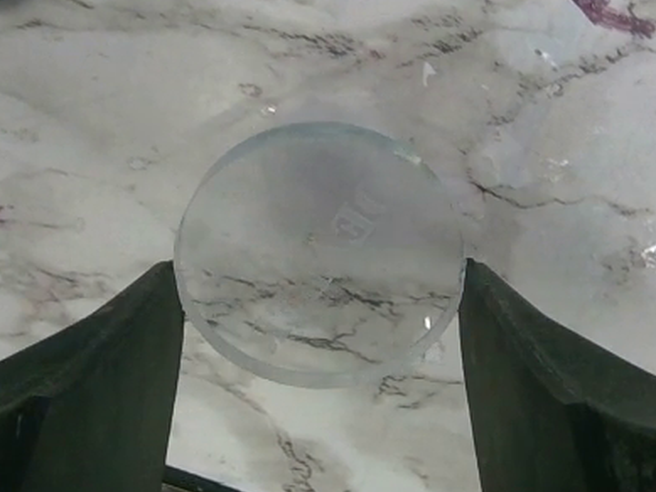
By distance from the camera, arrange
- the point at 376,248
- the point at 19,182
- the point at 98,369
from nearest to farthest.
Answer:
the point at 98,369, the point at 376,248, the point at 19,182

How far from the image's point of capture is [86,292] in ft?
0.76

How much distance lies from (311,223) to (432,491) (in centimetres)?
12.9

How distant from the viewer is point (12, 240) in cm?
22.4

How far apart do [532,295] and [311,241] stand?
0.08 metres

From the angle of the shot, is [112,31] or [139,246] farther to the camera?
[139,246]

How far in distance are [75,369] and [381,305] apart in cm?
10.2

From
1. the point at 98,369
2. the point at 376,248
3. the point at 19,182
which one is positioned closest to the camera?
the point at 98,369

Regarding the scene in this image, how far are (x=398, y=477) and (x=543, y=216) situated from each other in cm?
11.4

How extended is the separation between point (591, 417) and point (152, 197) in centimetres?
16.8

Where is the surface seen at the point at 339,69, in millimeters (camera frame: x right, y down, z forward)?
(3, -51, 187)

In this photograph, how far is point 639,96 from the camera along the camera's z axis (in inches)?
7.11

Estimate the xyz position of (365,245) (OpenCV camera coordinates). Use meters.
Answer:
(0.010, 0.000, 0.179)

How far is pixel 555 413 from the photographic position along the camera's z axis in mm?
82

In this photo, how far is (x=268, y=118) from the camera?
0.20 metres

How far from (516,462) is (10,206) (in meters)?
0.18

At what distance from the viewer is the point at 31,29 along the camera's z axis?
19.3 cm

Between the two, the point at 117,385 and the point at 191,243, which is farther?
the point at 191,243

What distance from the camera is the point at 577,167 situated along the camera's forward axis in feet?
0.63

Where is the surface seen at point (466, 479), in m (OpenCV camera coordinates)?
(0.051, 0.085, 0.247)

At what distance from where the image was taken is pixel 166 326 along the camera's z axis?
0.13m

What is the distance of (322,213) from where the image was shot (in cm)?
17.7

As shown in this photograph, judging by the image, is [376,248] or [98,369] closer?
[98,369]
